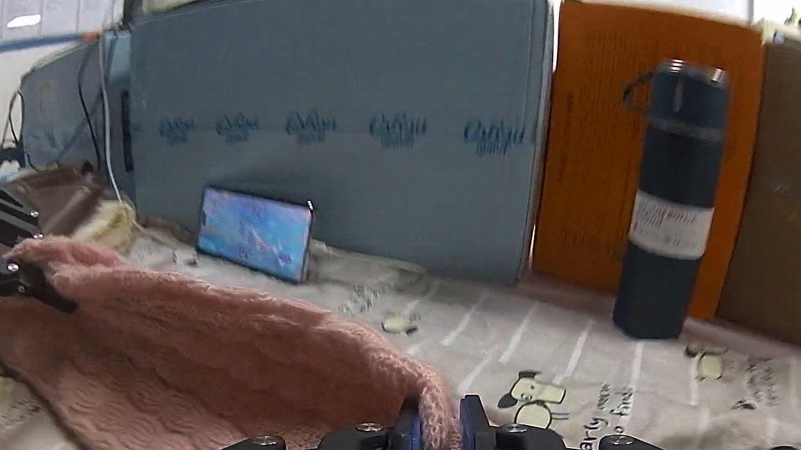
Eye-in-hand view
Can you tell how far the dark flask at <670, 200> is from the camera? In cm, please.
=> 31 cm
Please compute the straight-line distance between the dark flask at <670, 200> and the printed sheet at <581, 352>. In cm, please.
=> 13 cm
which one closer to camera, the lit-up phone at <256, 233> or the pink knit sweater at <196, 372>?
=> The pink knit sweater
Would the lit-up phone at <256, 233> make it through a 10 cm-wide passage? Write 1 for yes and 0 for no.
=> 1
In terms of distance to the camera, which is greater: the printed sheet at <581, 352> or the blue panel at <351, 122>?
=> The blue panel
